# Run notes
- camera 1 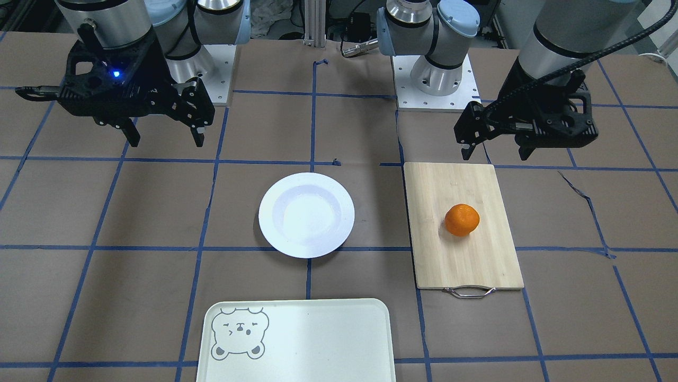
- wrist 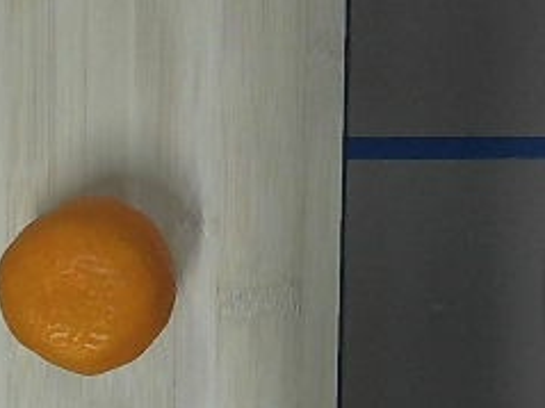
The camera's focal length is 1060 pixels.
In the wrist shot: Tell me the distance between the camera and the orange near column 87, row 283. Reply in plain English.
It's about 16.1 inches away.
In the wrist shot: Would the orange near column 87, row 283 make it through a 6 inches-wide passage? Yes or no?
Yes.
